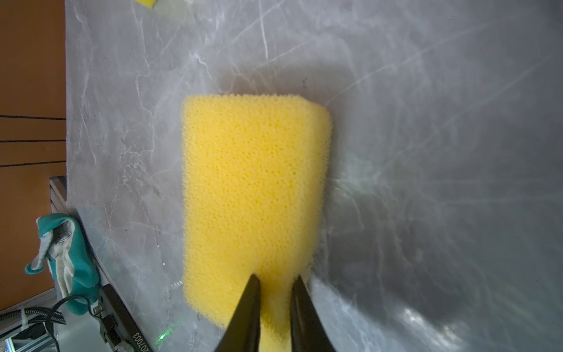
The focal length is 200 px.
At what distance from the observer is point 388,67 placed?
75 millimetres

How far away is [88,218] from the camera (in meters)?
0.266

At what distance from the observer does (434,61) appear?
0.225ft

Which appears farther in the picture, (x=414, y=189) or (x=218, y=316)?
(x=218, y=316)

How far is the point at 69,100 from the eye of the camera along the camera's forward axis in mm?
244

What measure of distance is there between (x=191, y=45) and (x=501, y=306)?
187 millimetres

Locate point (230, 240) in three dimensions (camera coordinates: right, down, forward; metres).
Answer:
(-0.022, 0.032, 0.097)

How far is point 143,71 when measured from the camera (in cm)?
15.7

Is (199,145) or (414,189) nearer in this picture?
(414,189)

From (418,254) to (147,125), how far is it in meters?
0.196

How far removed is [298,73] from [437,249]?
90 millimetres

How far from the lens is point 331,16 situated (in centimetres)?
8.3

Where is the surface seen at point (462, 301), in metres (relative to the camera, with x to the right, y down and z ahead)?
(0.070, 0.046, 0.074)

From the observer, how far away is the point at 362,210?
87mm

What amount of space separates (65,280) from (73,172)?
0.139 m

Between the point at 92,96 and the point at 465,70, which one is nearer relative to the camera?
the point at 465,70

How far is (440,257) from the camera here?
0.246 feet
